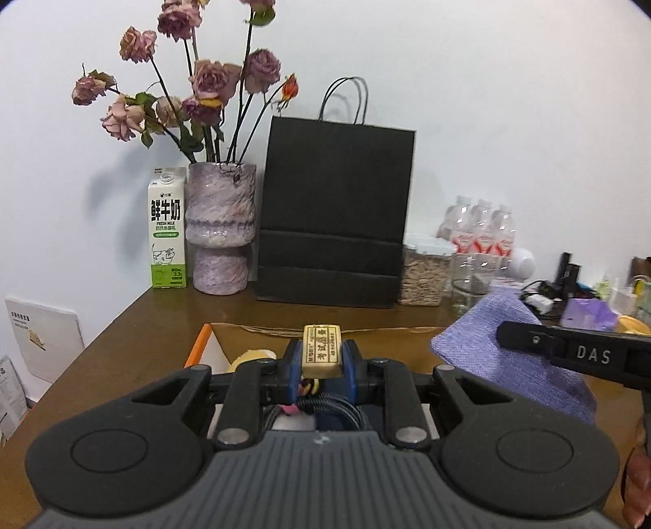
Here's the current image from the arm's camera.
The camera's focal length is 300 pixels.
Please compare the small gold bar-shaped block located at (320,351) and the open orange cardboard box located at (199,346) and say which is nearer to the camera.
the small gold bar-shaped block
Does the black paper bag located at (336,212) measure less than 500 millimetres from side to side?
yes
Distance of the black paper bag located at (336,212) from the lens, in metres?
0.516 metres
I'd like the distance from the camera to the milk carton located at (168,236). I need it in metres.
0.523 metres
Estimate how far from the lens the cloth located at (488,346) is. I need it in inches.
7.5 inches
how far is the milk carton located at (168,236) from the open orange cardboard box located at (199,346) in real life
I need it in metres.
0.346 metres
